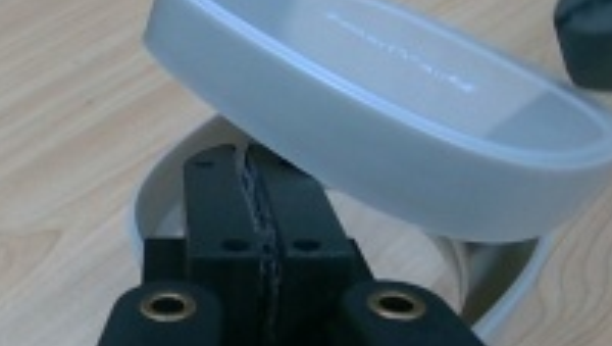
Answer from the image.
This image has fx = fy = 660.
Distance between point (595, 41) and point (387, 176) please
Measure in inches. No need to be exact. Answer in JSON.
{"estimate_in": 2}
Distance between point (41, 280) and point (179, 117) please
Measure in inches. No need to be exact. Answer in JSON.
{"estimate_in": 4}
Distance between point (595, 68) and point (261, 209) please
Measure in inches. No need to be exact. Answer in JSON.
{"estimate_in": 3}
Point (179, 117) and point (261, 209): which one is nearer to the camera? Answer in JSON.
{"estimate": "point (261, 209)"}
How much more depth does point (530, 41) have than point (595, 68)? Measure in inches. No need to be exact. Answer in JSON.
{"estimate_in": 7}
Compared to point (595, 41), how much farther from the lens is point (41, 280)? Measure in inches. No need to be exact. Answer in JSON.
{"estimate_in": 4}
